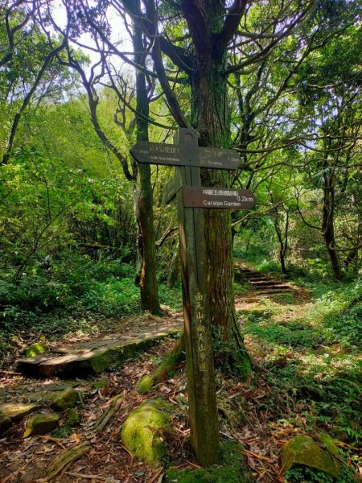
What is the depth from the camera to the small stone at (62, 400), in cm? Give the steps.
Edge pixels: (50, 407), (78, 394)
Actual span across the line of sight ~ 33.7 cm
Span in the image = sqrt((78 - 50)**2 + (407 - 394)**2) = 31 px
Focal length ~ 280 px
Depth = focal length * actual span / span in the image = 280 * 33.7 / 31 = 304.4 cm
